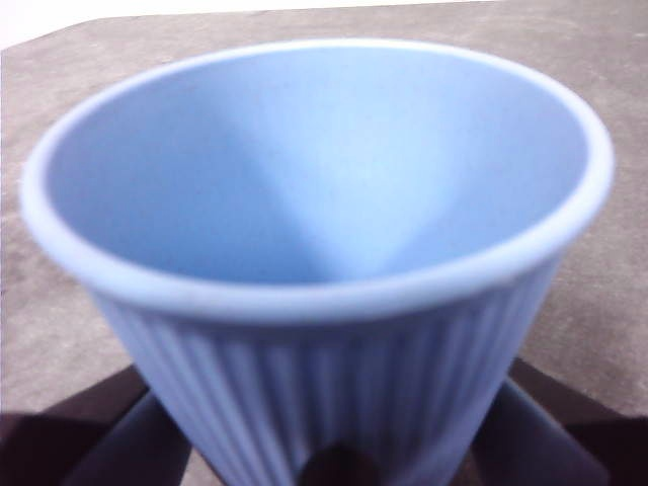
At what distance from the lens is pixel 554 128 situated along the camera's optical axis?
70mm

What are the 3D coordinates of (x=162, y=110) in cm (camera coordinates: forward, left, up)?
(9.0, 3.3, 2.6)

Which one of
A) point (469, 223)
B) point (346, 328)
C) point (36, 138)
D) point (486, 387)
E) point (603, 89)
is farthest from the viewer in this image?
point (36, 138)

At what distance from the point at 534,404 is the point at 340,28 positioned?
0.552m

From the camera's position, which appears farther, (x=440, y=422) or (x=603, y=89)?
(x=603, y=89)

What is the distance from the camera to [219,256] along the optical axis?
0.354 ft

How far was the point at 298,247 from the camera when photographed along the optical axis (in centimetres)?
11.9

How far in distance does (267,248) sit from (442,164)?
4.8 centimetres

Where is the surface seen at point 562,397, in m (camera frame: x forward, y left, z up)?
(0.078, -0.039, -0.027)

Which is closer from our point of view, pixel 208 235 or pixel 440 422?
pixel 440 422

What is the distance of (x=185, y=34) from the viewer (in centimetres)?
62.0

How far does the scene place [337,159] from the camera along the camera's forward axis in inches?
4.28

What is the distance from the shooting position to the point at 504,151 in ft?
0.273

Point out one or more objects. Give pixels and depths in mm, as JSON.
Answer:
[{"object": "cup", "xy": [313, 203], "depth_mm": 114}]

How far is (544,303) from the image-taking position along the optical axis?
0.189 meters

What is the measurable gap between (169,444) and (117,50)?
63.2cm

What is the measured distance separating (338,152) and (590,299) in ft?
0.455

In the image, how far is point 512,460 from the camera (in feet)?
0.271
